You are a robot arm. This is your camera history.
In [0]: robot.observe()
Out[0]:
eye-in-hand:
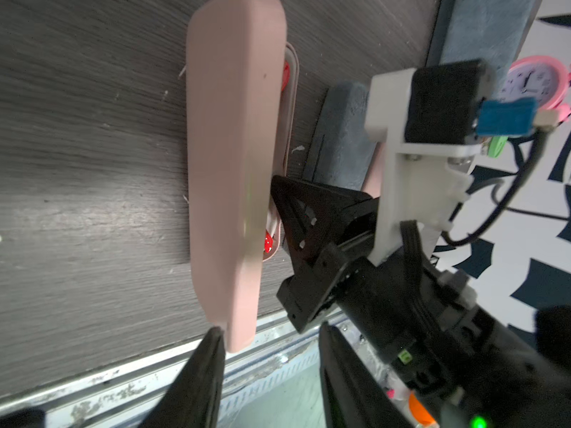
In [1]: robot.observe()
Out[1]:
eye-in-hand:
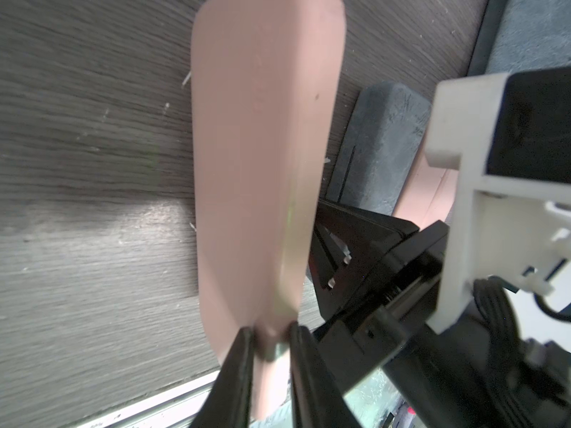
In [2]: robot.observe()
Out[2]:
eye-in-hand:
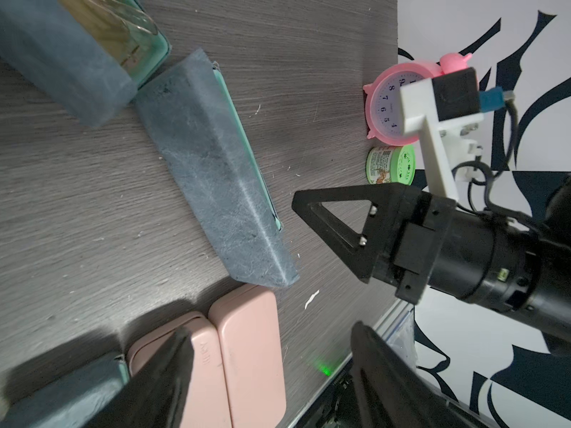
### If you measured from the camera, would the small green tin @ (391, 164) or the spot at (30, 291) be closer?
the spot at (30, 291)

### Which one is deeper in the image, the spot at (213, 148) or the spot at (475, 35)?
The more distant is the spot at (475, 35).

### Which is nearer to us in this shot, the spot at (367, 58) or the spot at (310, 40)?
The spot at (310, 40), I think.

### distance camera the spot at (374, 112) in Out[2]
It's 37.8 cm away.

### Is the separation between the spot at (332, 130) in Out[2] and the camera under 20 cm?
No

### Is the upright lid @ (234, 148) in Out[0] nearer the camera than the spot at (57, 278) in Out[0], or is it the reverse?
It looks like the upright lid @ (234, 148) in Out[0] is nearer.

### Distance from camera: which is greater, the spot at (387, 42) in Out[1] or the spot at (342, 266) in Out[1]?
I'd go with the spot at (387, 42) in Out[1].

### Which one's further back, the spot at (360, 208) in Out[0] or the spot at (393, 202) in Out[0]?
It would be the spot at (360, 208) in Out[0].

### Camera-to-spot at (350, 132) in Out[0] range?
Its depth is about 20.8 cm.

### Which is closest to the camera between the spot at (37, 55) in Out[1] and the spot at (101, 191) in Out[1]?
The spot at (37, 55) in Out[1] sits closer.

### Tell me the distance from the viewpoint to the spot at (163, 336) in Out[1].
15.5 cm, roughly.

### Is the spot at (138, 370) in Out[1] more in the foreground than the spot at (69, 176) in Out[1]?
No

